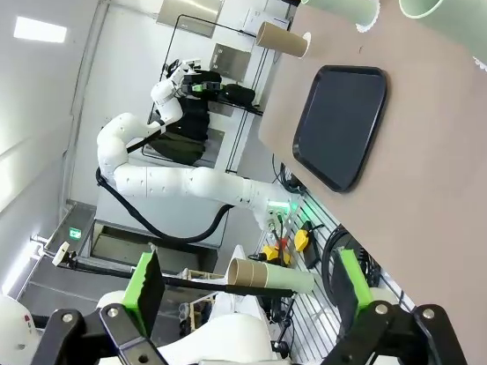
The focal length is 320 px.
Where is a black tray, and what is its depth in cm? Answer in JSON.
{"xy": [342, 113], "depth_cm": 69.3}
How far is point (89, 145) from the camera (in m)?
4.283
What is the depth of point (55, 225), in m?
4.165
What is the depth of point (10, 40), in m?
1.973
